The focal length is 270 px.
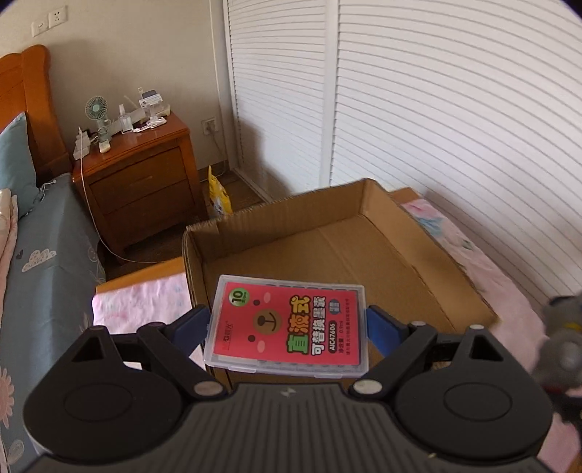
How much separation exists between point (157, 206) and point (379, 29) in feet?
3.211

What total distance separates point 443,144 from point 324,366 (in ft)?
1.634

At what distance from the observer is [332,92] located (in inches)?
24.66

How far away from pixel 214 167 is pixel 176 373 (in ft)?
5.026

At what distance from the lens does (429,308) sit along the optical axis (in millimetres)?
269

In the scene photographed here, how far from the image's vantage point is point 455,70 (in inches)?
13.21

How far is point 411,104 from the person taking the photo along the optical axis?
0.458 meters

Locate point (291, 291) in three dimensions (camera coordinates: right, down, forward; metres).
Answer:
(0.002, 0.026, 0.148)

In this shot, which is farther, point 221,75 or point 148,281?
point 221,75

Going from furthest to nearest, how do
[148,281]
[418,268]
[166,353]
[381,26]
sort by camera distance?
[381,26], [148,281], [418,268], [166,353]

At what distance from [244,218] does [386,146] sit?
43.2cm

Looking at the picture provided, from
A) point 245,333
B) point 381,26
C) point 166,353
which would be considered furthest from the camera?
point 381,26

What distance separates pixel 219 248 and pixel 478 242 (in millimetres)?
494

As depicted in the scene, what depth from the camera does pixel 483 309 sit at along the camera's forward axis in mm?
203

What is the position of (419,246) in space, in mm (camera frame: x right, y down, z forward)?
(151, 3, 285)

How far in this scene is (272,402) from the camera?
55 millimetres

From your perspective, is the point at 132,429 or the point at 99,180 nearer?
the point at 132,429

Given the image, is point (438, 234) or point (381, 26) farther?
point (381, 26)

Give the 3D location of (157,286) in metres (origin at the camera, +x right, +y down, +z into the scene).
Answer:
(-0.170, 0.055, 0.321)

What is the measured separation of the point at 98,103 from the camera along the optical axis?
2.509 feet

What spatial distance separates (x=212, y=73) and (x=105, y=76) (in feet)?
1.759

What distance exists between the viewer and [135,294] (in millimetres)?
311

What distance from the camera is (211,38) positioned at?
3.236ft
